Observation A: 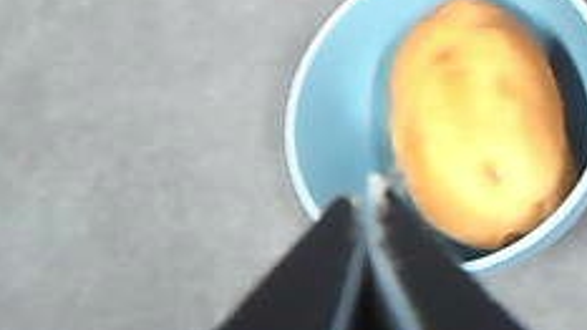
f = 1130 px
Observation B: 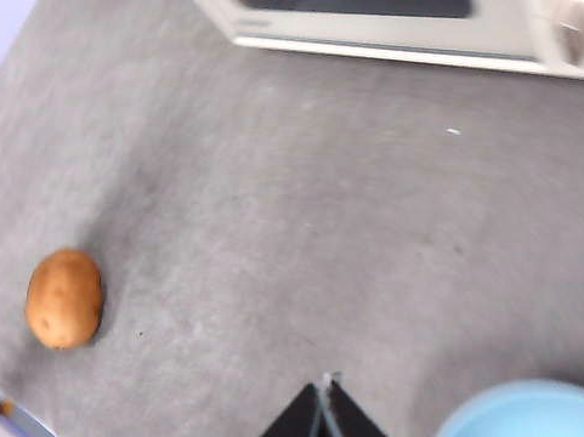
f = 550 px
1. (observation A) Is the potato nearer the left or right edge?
right
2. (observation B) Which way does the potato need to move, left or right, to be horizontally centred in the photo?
right
